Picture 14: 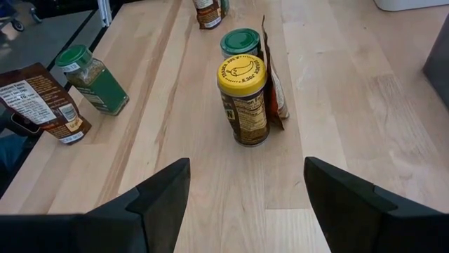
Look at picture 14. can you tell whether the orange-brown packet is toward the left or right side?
Left
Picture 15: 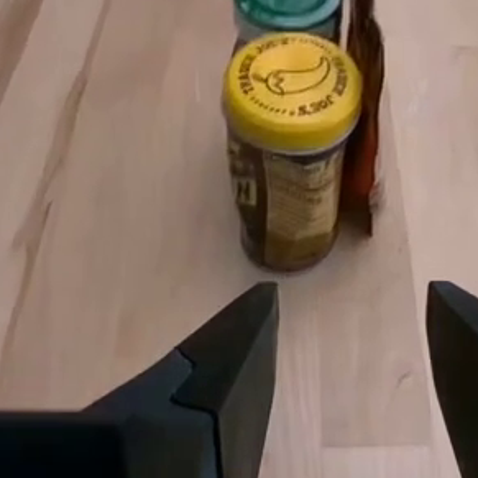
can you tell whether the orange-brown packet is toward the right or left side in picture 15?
Right
